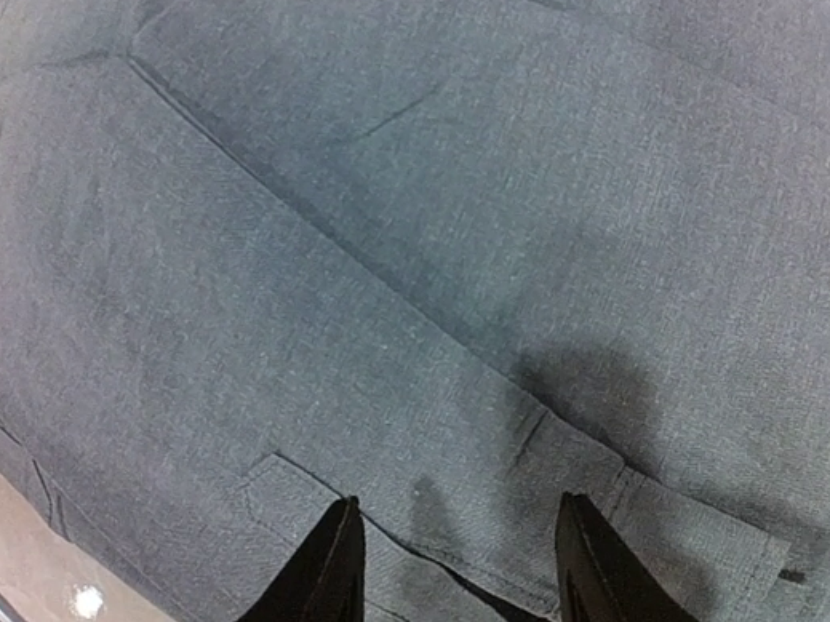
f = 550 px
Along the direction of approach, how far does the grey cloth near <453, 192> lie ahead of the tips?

about 8.2 cm

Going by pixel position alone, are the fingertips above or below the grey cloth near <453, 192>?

below

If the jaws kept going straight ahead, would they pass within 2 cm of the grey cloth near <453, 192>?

no

